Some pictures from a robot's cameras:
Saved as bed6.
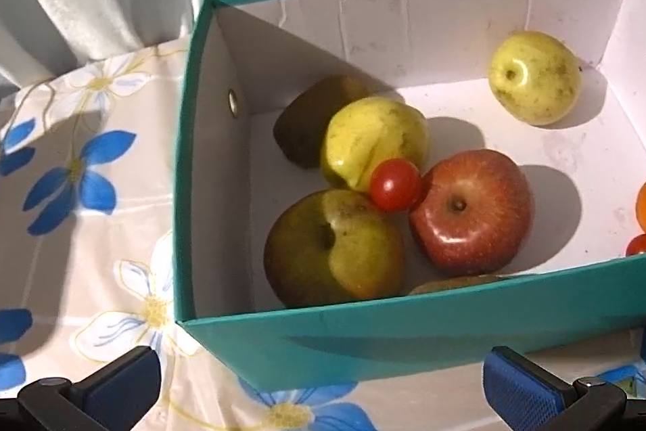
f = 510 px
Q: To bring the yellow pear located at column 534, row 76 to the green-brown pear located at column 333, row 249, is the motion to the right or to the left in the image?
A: Left
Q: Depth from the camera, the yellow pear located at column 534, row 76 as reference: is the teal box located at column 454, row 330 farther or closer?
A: Closer
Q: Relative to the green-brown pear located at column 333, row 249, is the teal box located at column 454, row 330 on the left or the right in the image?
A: Right
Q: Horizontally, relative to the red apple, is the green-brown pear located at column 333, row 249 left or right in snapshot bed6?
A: Left
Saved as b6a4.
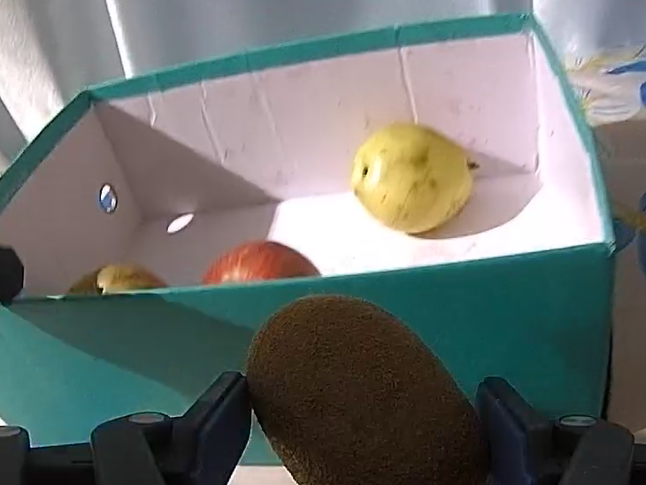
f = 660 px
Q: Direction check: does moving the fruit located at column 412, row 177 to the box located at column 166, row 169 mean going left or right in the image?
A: Left
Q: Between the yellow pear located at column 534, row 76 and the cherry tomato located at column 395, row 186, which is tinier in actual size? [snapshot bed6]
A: The cherry tomato
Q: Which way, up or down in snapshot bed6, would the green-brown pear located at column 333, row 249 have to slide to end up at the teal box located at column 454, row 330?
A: Down
